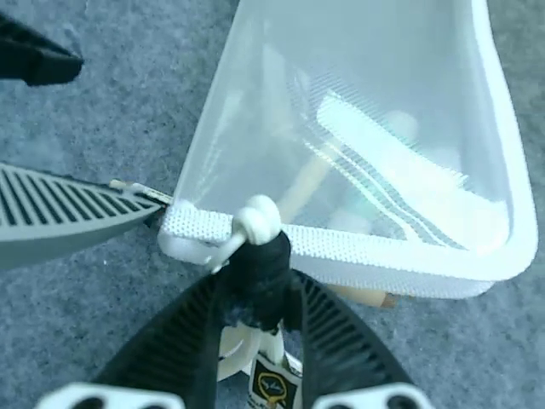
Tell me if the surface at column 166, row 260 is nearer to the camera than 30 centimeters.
Yes
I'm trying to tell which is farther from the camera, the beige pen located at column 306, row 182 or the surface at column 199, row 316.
beige pen located at column 306, row 182
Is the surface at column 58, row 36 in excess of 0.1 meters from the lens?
Yes
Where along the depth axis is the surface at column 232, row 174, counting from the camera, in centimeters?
19.1
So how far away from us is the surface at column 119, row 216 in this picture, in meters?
0.111
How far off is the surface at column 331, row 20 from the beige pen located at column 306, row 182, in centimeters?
10.9
